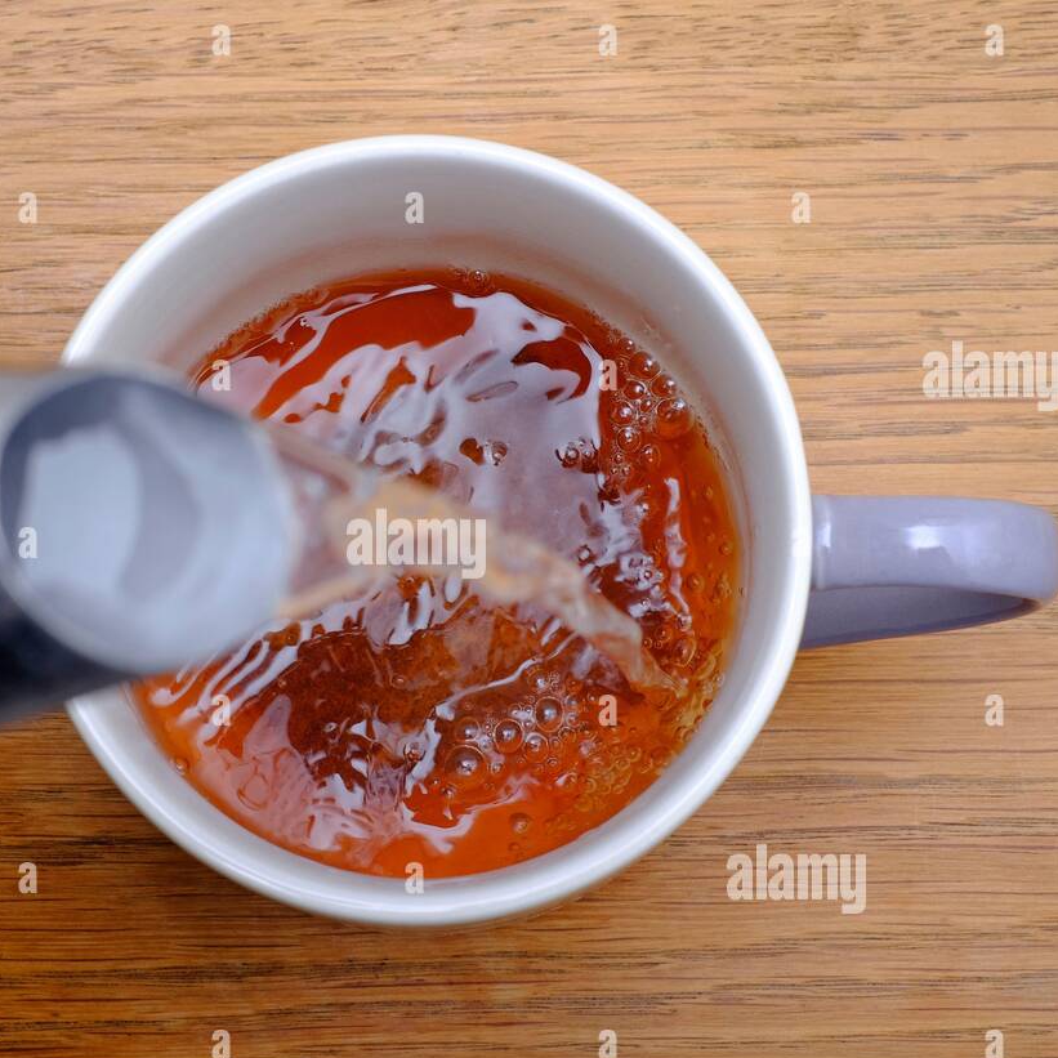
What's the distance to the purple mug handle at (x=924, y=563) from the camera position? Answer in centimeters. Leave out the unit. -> 22.0
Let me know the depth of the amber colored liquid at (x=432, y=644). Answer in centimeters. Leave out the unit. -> 23.8
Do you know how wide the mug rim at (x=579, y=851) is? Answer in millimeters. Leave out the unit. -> 86
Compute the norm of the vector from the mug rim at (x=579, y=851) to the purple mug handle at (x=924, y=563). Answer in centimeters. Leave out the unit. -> 5.1
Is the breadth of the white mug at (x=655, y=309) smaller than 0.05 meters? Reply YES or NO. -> NO
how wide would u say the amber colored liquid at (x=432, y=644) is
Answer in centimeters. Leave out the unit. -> 7.3
